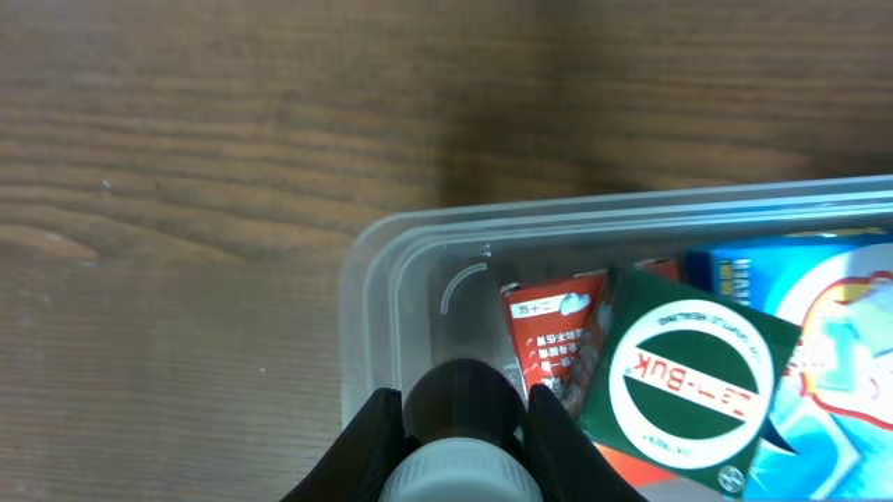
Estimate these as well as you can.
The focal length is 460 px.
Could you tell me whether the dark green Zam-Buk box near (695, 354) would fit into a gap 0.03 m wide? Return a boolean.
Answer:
False
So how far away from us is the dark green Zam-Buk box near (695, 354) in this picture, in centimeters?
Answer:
14.8
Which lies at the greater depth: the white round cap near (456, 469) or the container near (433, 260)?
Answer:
container
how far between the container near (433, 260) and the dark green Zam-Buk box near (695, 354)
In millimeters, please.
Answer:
116
